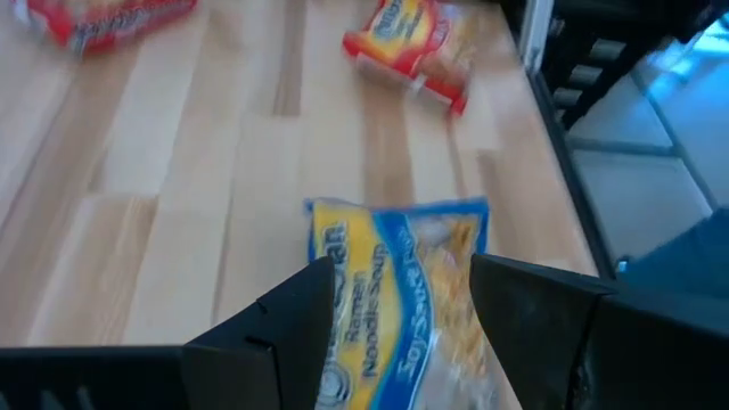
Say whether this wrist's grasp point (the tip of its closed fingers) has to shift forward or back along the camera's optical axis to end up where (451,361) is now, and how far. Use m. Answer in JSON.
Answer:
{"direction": "forward", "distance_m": 0.080}

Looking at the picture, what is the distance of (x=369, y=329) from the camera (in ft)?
0.617

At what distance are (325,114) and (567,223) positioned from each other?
224mm

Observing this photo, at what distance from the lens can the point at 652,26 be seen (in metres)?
0.466

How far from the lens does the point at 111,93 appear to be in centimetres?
27.1

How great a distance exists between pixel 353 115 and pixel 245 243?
0.478 feet

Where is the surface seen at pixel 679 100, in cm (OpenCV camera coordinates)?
(149.4, -51.6, 175.1)

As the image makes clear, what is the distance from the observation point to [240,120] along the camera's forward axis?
0.940 ft

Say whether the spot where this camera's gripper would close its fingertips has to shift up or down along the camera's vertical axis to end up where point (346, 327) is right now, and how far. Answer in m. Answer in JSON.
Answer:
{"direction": "down", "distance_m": 0.042}

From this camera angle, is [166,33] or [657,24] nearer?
[166,33]

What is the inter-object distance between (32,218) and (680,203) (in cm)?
187.6

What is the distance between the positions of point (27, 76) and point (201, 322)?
0.225 m

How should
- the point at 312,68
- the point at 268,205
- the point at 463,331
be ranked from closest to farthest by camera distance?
the point at 463,331, the point at 268,205, the point at 312,68

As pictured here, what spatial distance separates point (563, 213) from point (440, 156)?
11.6 centimetres

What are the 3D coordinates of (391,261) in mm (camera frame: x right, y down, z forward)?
(13, 29, 203)

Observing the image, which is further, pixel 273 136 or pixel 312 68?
pixel 312 68

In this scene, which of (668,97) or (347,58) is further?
(668,97)

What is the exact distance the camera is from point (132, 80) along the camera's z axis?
0.282 m

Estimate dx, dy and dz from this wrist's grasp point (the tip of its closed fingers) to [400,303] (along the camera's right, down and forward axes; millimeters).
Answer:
(7, 31, 85)

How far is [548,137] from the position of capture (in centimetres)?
36.5

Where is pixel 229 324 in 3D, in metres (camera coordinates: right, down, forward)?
(-0.025, 0.021, 0.065)

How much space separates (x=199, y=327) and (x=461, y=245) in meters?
0.160

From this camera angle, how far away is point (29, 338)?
18.5cm

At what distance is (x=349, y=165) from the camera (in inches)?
11.36

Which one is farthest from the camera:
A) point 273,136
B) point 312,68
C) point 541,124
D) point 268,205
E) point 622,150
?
point 622,150

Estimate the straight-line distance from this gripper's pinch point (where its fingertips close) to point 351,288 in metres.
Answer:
0.091

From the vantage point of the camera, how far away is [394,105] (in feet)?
1.102
